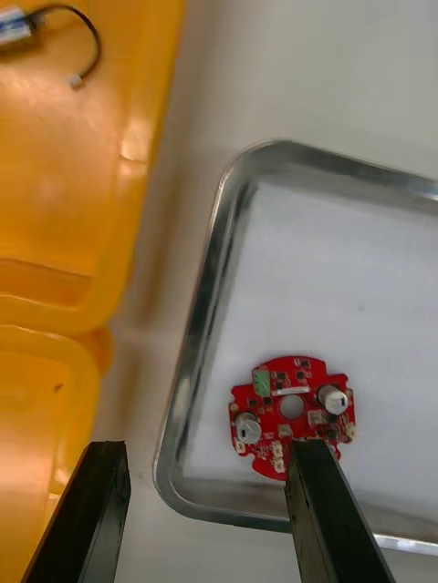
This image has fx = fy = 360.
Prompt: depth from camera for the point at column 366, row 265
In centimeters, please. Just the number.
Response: 25.6

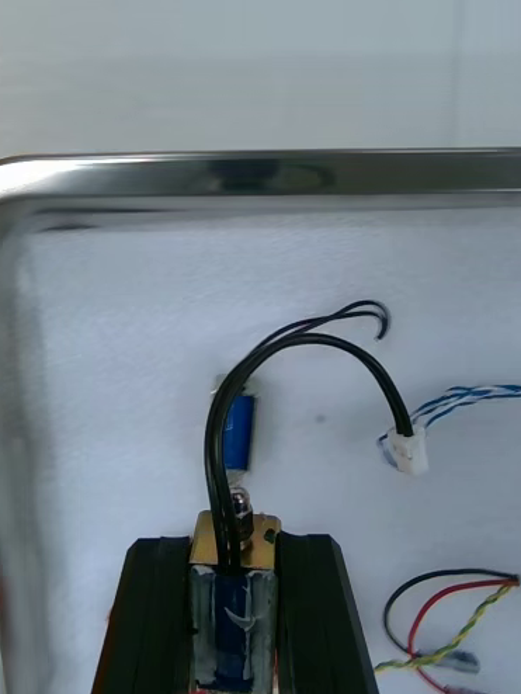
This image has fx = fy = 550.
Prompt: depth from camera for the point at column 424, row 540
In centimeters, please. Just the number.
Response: 21.7

